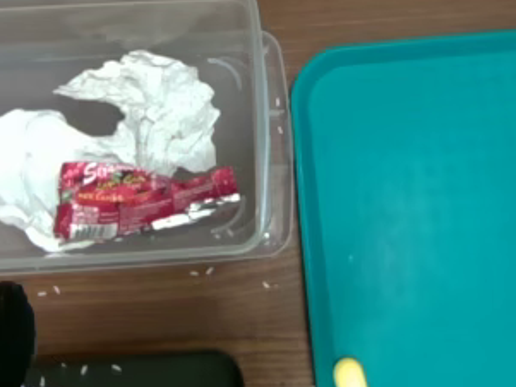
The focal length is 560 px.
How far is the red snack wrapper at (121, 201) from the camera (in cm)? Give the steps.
Real span ≈ 12.3 cm
Edges: (60, 201), (225, 201)
Span in pixels = 225 - 60 = 165 px
Distance = focal length · real span / span in pixels = 560 · 12.3 / 165 = 41.7 cm
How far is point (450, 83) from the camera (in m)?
0.47
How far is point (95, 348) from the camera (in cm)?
42.5
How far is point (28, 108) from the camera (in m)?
0.46
